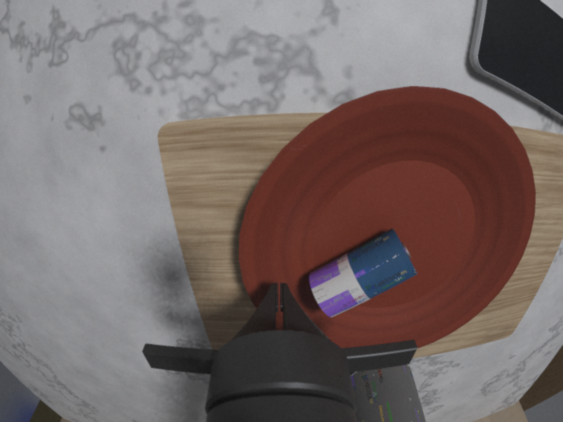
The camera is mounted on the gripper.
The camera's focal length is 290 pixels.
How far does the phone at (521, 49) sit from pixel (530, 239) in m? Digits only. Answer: 0.159
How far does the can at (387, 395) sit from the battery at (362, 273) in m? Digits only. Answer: 0.155
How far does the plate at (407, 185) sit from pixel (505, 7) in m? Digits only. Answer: 0.135
